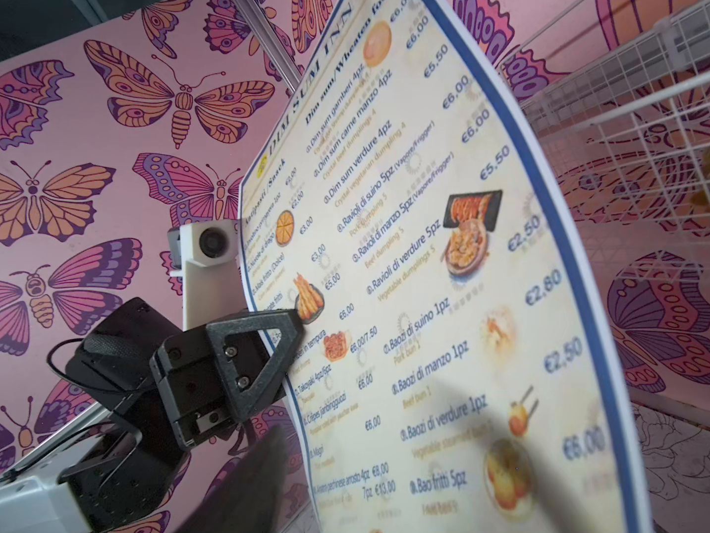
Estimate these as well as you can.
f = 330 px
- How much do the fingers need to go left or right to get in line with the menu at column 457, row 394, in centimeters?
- 1.7 centimeters to the right
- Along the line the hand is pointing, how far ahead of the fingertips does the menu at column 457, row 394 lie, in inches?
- 0.7 inches
